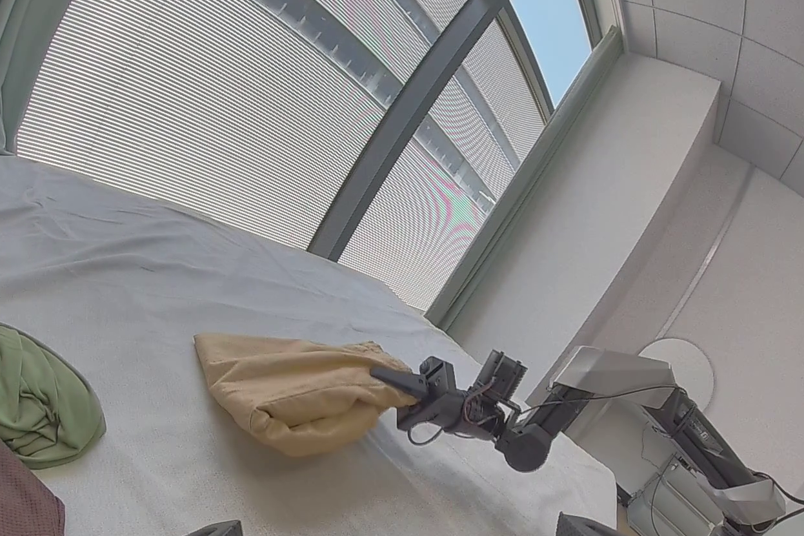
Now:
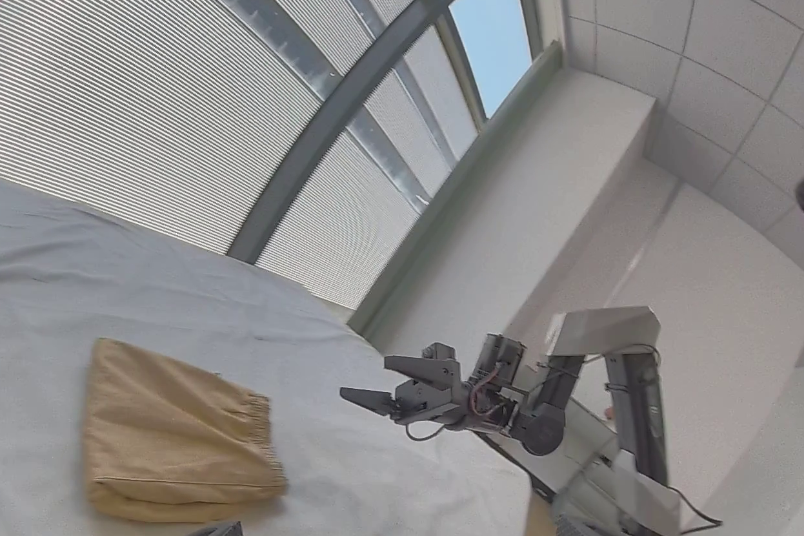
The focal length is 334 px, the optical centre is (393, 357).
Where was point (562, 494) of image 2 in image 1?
[638, 496]
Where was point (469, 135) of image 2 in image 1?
[536, 128]
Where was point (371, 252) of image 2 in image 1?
[446, 249]
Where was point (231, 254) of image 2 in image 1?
[314, 252]
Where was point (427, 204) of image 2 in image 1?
[496, 202]
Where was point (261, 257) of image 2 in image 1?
[342, 256]
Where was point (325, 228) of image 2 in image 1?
[402, 226]
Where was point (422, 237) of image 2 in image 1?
[496, 234]
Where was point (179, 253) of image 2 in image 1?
[268, 251]
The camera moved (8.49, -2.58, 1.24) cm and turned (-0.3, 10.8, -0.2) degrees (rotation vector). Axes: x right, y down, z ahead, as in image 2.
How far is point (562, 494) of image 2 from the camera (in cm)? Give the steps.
Same point in image 1: (638, 496)
Lens distortion: too large to triangulate
Estimated depth ≈ 224.4 cm
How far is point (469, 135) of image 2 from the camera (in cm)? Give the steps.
Same point in image 1: (536, 128)
Lens distortion: too large to triangulate
Estimated depth ≈ 204.7 cm
